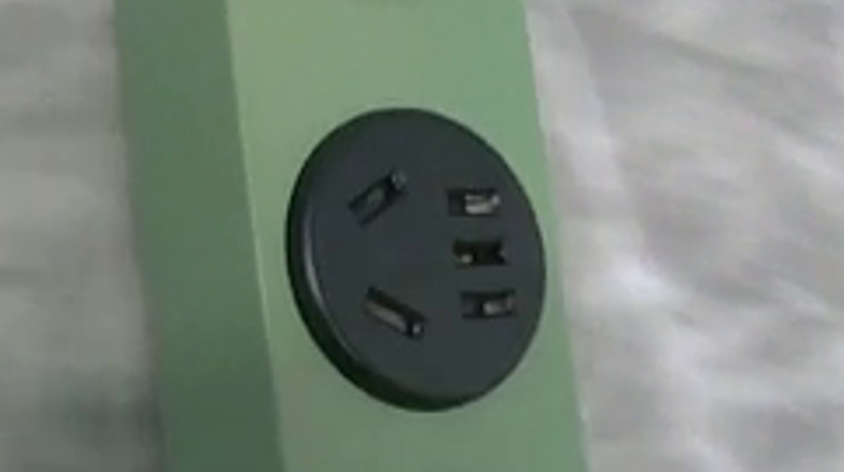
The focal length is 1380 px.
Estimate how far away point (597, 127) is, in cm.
21.7
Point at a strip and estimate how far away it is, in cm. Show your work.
Location: (302, 64)
Edges: (150, 378), (567, 324)
Span in the image = √((567 − 150)² + (378 − 324)²) = 420 px
True span ≈ 5.4 cm
Depth = focal length × true span ÷ span in the image = 1380 × 5.4 ÷ 420 = 17.7 cm
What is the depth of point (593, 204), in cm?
21.5
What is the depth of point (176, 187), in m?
0.168
